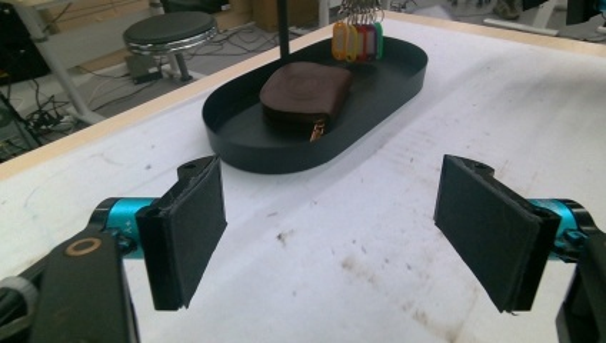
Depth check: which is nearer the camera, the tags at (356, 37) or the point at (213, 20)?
The tags at (356, 37).
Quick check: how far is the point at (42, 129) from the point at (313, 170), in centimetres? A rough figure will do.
Approximately 191 centimetres.
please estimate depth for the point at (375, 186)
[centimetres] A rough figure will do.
Approximately 25 centimetres.
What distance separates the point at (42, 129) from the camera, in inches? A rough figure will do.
Approximately 63 inches.
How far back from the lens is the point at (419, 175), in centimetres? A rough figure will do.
Approximately 26 centimetres.
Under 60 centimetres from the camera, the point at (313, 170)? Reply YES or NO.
YES.
